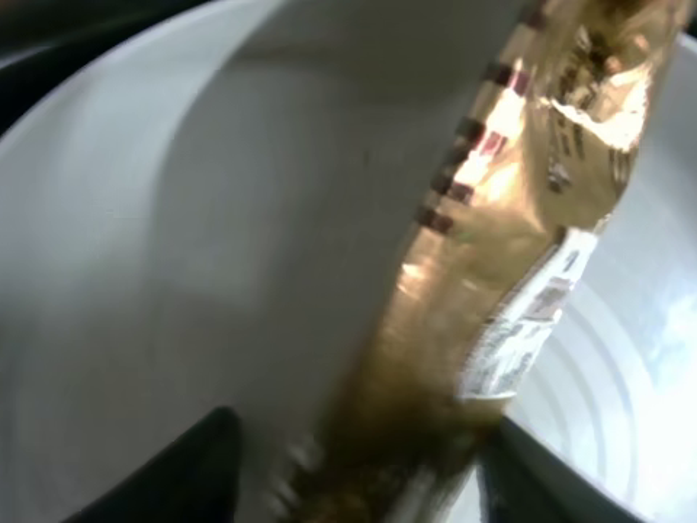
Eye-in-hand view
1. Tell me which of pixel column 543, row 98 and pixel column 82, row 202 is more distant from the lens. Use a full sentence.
Of the pair pixel column 543, row 98 and pixel column 82, row 202, the one farther out is pixel column 82, row 202.
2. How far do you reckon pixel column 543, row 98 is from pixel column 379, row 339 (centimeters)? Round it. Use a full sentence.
Between pixel column 543, row 98 and pixel column 379, row 339, the distance is 4 cm.
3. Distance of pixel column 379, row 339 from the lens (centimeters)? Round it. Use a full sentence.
The z-distance from the camera to pixel column 379, row 339 is 7 cm.
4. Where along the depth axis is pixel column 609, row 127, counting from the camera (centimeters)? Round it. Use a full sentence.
Pixel column 609, row 127 appears at a camera distance of 7 cm.
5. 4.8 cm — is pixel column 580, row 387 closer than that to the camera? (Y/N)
N
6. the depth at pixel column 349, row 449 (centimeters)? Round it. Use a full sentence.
The z-distance from the camera to pixel column 349, row 449 is 7 cm.
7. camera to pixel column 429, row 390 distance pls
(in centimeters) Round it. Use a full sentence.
The scene depth at pixel column 429, row 390 is 7 cm.
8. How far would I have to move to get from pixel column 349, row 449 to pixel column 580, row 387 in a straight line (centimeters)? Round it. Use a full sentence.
A straight line from pixel column 349, row 449 to pixel column 580, row 387 would be 5 cm long.
